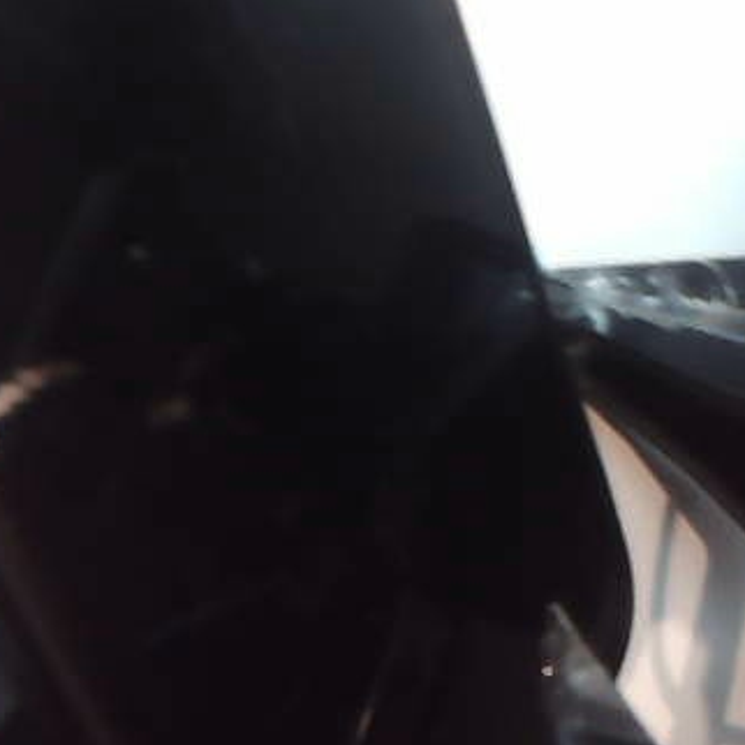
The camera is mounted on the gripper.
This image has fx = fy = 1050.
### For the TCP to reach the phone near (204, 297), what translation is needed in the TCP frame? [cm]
1.4 to the left, 2.4 up, 2.5 forward

